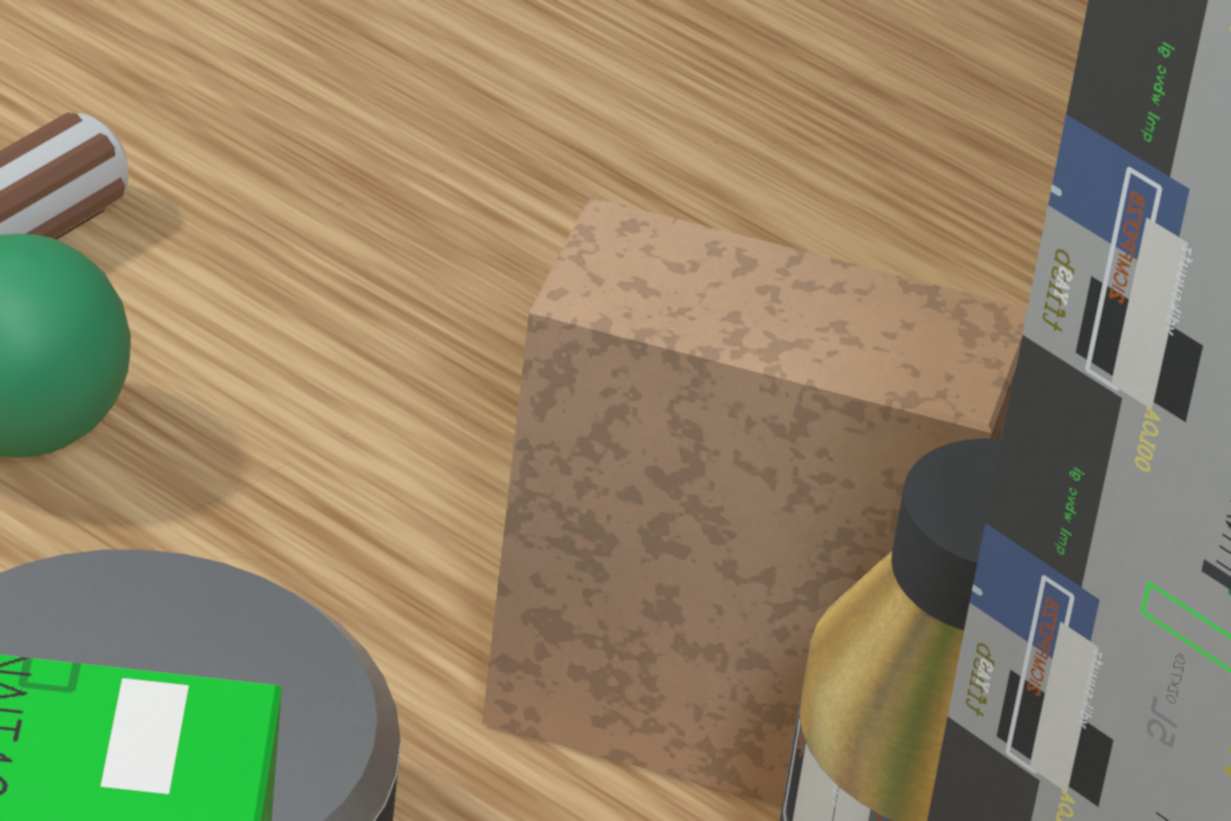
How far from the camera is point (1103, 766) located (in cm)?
63.2

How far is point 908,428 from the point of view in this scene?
0.74 meters

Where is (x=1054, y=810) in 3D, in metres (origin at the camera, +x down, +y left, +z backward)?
(0.054, -0.060, -0.643)

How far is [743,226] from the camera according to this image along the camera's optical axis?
0.92 metres

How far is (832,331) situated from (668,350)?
2.7cm

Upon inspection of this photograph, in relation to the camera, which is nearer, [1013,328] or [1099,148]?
[1099,148]

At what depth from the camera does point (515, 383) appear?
0.88 metres

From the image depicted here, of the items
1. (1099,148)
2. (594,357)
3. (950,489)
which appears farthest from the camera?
(594,357)

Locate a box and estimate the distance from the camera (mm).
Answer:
[713, 482], 758 mm

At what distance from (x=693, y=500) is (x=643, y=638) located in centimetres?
3.2

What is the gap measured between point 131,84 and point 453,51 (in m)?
0.07

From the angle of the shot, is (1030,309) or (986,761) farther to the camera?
(986,761)

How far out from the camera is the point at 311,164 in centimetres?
92.6

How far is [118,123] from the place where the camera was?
93.0 centimetres

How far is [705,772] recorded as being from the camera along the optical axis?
0.80 m

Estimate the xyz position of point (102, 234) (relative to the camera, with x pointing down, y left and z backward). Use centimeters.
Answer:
(-3.4, 9.8, -90.1)

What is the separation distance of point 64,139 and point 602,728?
0.17 m

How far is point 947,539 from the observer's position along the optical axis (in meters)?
0.68
